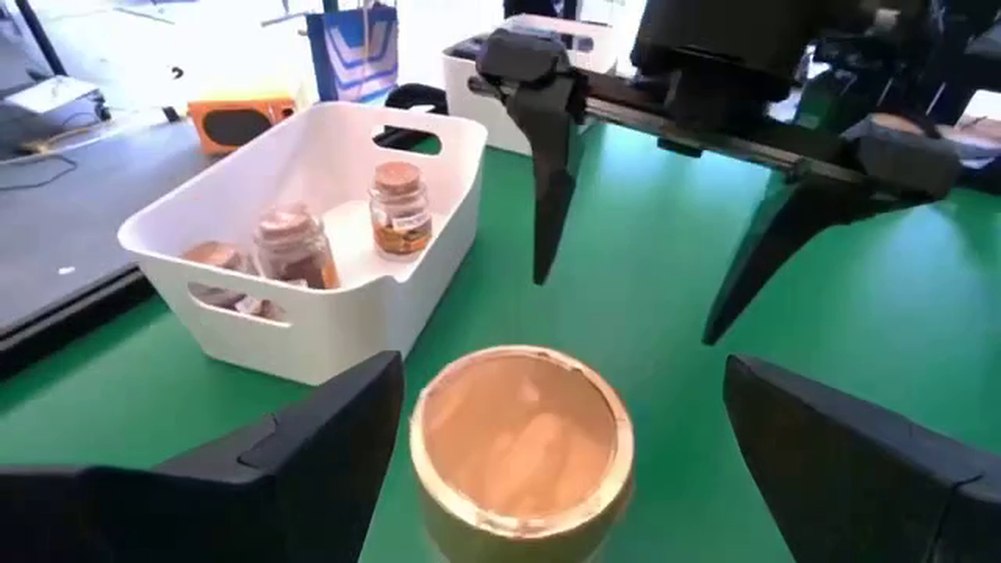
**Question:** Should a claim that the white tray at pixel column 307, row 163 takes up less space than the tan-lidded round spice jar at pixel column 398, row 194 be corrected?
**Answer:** yes

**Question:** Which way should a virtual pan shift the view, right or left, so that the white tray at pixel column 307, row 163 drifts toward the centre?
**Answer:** left

